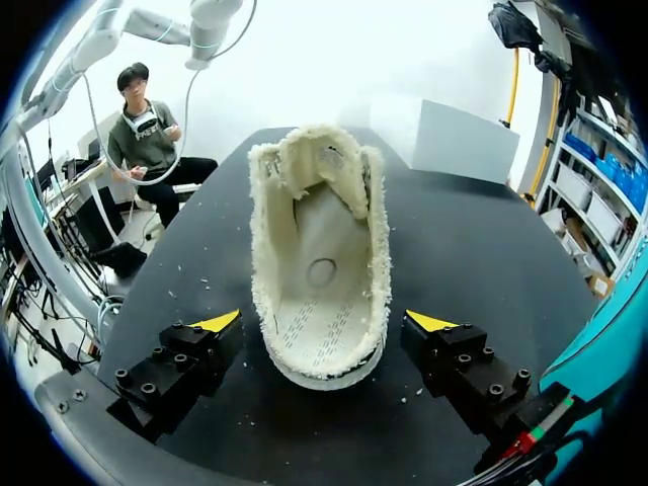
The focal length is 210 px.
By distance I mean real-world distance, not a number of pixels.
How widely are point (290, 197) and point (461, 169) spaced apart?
0.38m

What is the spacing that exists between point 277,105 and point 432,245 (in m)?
1.51

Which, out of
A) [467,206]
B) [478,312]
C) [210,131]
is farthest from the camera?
[210,131]

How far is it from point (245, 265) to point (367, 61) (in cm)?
155.7

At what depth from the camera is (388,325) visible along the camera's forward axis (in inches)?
5.70

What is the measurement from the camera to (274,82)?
1.15 meters

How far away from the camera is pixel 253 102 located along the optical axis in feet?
4.08

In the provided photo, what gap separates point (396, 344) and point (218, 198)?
11.14 inches

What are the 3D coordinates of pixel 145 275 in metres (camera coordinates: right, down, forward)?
(-0.193, 0.038, 0.166)

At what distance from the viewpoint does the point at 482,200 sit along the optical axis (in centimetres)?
29.9

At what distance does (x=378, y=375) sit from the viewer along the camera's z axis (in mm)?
116

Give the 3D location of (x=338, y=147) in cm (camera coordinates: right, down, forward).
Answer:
(0.9, -6.5, 13.9)

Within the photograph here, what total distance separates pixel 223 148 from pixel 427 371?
71.79 inches

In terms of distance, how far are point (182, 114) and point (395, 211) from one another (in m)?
1.79

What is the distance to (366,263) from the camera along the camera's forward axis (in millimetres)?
172

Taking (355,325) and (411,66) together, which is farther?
(411,66)

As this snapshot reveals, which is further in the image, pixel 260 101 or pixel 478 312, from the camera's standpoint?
pixel 260 101

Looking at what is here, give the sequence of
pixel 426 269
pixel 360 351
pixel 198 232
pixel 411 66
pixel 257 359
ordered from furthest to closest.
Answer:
pixel 411 66 → pixel 198 232 → pixel 426 269 → pixel 257 359 → pixel 360 351

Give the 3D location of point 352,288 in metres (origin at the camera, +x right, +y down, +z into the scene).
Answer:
(0.020, 0.035, 0.154)

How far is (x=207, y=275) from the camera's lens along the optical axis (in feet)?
0.57

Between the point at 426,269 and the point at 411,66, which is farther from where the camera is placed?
the point at 411,66

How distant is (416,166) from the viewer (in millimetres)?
370

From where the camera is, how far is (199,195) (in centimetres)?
28.6
